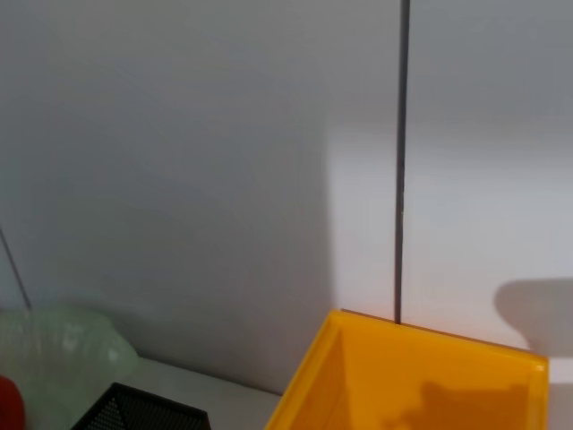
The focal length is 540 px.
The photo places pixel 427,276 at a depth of 36 cm.
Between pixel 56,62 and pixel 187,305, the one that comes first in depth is pixel 56,62.
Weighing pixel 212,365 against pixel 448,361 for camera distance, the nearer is pixel 448,361.
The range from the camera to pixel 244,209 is 41 cm.
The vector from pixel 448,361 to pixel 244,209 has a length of 18 cm.
